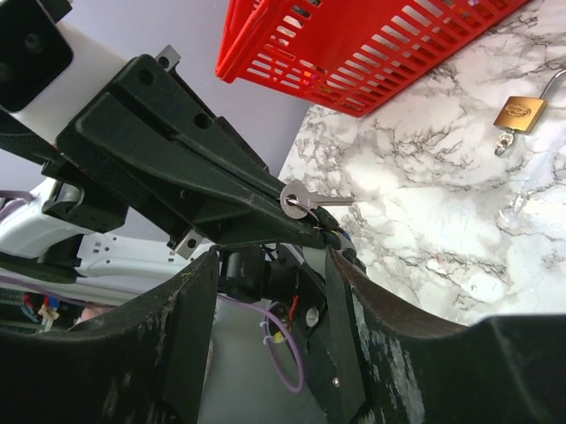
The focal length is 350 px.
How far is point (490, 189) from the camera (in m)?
0.344
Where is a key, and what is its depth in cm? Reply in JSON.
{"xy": [297, 200], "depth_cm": 15.4}
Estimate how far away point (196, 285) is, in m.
0.112
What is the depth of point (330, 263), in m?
0.136
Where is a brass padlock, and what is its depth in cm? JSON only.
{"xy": [519, 115], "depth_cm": 32.7}
